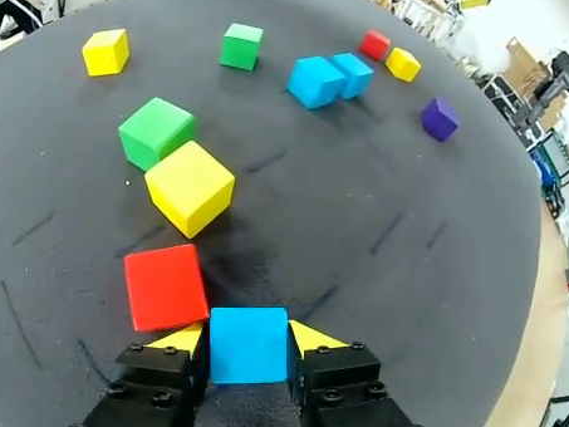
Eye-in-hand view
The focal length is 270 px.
* **the held blue cube seen at (248, 344) → pixel (251, 1) length:** 40 centimetres
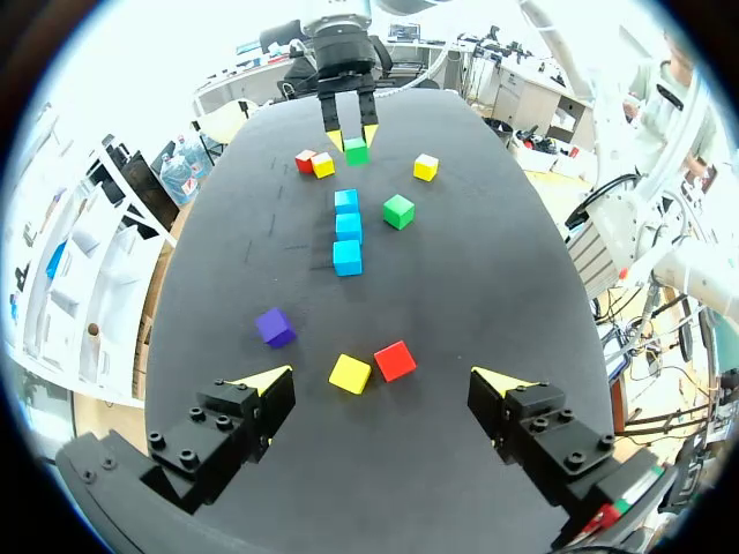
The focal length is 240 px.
* **pixel (306, 177) → the yellow cube seen at (325, 165) length:** 4 centimetres
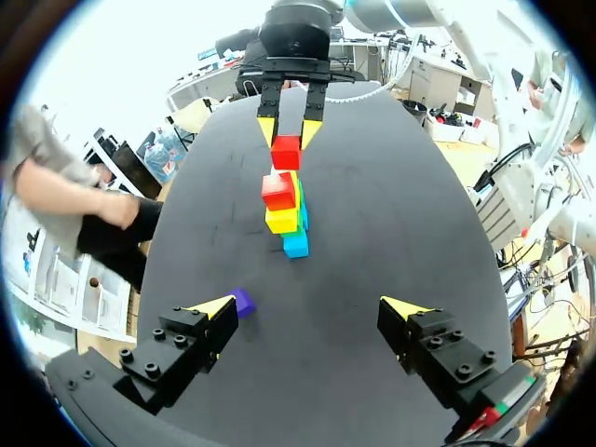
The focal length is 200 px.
* **pixel (288, 278) → pixel (308, 109) length:** 22 centimetres
